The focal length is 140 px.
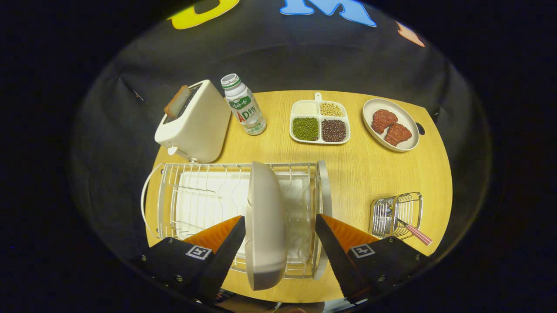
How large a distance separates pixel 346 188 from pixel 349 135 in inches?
5.51

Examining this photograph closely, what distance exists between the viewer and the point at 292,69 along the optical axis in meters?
0.416

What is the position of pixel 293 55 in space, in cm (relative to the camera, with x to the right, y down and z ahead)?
(3.8, -41.9, 35.4)

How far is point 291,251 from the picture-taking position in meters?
0.235

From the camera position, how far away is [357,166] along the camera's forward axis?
29.4 cm

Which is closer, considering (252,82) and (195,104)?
(195,104)

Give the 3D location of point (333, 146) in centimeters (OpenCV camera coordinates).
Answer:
(12.3, -4.3, 32.2)

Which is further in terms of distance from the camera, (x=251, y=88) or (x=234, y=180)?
(x=251, y=88)

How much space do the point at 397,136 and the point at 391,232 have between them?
0.278m

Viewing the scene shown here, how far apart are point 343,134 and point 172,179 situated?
503 millimetres

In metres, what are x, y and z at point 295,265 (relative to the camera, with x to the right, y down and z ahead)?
(0.028, 0.253, 0.223)

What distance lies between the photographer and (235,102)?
0.807ft

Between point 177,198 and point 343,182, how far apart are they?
0.437 m

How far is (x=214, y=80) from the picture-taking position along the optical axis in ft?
1.446

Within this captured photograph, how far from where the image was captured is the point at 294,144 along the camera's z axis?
33.9 cm

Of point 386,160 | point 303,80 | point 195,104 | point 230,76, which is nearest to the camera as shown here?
point 230,76

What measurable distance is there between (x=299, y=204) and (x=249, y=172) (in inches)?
5.43

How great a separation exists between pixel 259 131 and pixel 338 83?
408 millimetres

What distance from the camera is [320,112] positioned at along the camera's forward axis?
0.354m

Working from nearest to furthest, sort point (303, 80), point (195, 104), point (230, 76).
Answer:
point (230, 76)
point (195, 104)
point (303, 80)

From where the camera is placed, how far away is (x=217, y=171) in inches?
12.94

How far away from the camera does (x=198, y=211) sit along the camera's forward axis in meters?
0.294

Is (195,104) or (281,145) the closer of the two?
(195,104)
